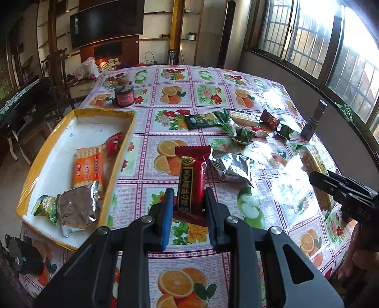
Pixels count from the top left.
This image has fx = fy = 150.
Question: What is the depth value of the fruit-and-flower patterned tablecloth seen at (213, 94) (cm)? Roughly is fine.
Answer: 44 centimetres

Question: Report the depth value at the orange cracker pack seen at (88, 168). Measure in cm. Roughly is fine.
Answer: 21 centimetres

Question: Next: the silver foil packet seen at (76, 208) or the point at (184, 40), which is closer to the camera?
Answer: the silver foil packet seen at (76, 208)

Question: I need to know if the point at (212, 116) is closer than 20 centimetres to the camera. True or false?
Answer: false

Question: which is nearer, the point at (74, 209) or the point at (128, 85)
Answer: the point at (74, 209)

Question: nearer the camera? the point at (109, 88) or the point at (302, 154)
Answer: the point at (302, 154)

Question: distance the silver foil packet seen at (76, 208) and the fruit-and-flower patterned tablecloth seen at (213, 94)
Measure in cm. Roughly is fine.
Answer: 47 centimetres

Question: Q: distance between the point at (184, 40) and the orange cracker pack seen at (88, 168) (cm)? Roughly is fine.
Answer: 231 centimetres

